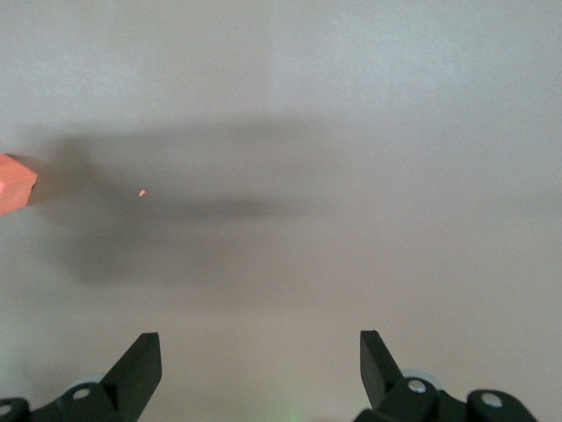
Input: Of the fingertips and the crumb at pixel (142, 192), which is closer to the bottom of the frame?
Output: the fingertips
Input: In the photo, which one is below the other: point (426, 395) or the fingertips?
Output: point (426, 395)
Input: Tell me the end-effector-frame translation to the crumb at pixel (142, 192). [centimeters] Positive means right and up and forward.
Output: [-20.3, 4.7, 37.0]
